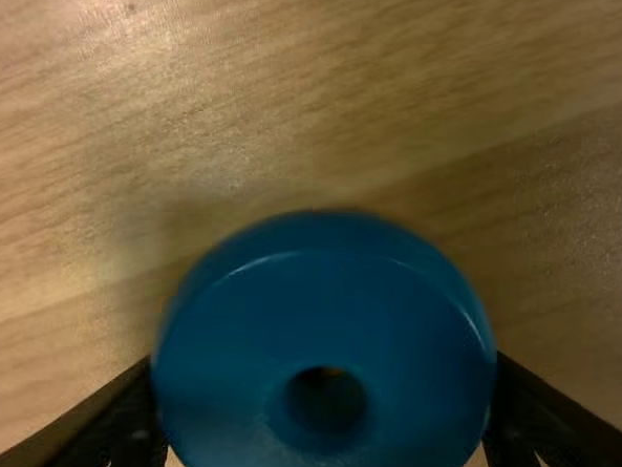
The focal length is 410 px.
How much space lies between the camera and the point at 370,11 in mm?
70

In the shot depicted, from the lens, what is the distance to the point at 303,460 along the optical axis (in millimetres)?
78

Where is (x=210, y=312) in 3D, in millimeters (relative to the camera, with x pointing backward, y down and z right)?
(-71, 14, -17)

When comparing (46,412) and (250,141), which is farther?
(46,412)

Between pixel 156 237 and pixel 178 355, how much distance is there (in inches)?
0.96

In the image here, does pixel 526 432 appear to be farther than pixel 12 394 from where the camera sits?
No

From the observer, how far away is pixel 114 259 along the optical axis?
3.34 inches

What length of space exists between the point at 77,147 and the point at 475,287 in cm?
8.5

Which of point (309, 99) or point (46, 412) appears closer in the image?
point (309, 99)

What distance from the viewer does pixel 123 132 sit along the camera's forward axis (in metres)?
0.076

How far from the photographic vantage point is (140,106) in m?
0.075

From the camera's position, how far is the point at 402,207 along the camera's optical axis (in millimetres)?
82

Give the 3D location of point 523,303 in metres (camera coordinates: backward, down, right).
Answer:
(-0.089, 0.015, 0.046)

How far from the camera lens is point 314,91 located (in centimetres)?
7.4

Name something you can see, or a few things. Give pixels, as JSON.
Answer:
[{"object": "dark blue ring", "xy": [240, 366]}]

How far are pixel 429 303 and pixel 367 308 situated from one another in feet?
0.035

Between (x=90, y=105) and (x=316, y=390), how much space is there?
2.81 inches

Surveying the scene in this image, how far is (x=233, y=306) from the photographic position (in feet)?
0.233
